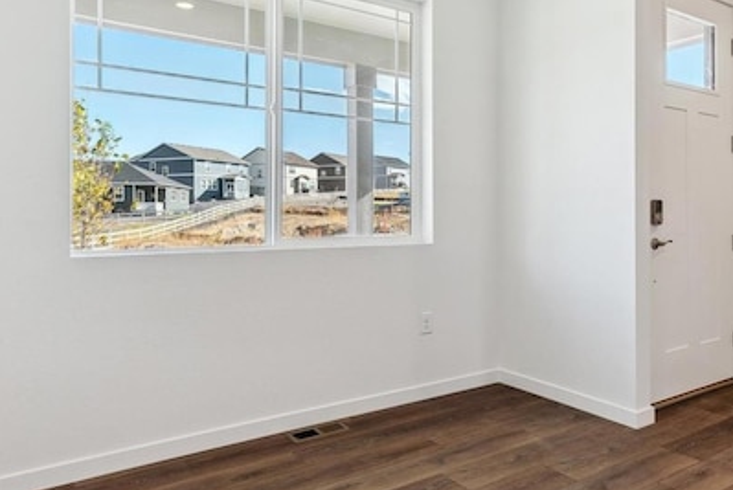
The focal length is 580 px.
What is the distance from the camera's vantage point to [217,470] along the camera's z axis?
2.70 m

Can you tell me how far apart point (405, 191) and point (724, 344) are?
91.8 inches

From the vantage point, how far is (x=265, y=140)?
3.15 m

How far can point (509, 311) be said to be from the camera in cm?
376

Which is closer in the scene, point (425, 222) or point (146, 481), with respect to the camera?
point (146, 481)

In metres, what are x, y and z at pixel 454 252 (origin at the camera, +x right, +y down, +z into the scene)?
(0.57, 0.05, 3.64)

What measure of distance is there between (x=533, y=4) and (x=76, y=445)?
3.35 m

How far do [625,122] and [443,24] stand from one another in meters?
1.30

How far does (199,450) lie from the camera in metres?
2.91

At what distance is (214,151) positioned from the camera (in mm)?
3036

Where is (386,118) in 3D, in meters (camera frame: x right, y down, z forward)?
(0.14, -0.77, 3.52)

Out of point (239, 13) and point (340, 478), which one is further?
point (239, 13)

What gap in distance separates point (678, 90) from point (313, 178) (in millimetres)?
2221

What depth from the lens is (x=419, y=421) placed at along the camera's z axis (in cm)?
318

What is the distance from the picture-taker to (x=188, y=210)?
300 cm

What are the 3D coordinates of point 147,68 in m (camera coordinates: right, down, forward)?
(-0.99, -0.82, 2.88)

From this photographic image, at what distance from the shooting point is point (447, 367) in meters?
3.63

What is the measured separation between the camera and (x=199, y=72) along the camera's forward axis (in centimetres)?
299

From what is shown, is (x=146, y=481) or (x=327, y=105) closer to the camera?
(x=146, y=481)

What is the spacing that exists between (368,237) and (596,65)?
1624mm

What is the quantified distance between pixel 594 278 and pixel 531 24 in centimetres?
163
